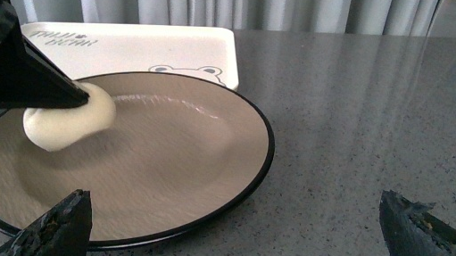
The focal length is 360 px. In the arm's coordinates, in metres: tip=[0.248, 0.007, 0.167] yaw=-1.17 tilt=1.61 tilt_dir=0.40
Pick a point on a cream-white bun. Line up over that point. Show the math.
Cream-white bun: at (53, 129)
Where the gripper would land: below the image
Gap right in the image ≈ -0.110 m
Gap up in the image ≈ 0.138 m
Image right, in the arm's axes = (cos(yaw), sin(yaw)) = (cos(-1.17), sin(-1.17)) = (0.390, -0.921)
Image up, in the arm's axes = (-sin(yaw), cos(yaw)) = (0.921, 0.390)
Move = gap right · image right + gap up · image up = -0.110 · (0.390, -0.921) + 0.138 · (0.921, 0.390) = (0.084, 0.155) m
New position = tip + move = (0.248, 0.007) + (0.084, 0.155) = (0.332, 0.162) m
Distance to move = √(0.084² + 0.155²) = 0.176 m
Already lined up (within 0.02 m)? 0.176 ≥ 0.02, so no
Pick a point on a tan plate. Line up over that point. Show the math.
Tan plate: at (186, 150)
Where the gripper would land: below the image
Gap right in the image ≈ -0.020 m
Gap up in the image ≈ 0.178 m
Image right, in the arm's axes = (cos(yaw), sin(yaw)) = (cos(-1.17), sin(-1.17)) = (0.390, -0.921)
Image up, in the arm's axes = (-sin(yaw), cos(yaw)) = (0.921, 0.390)
Move = gap right · image right + gap up · image up = -0.020 · (0.390, -0.921) + 0.178 · (0.921, 0.390) = (0.156, 0.088) m
New position = tip + move = (0.248, 0.007) + (0.156, 0.088) = (0.404, 0.095) m
Distance to move = √(0.156² + 0.088²) = 0.179 m
Already lined up (within 0.02 m)? 0.179 ≥ 0.02, so no
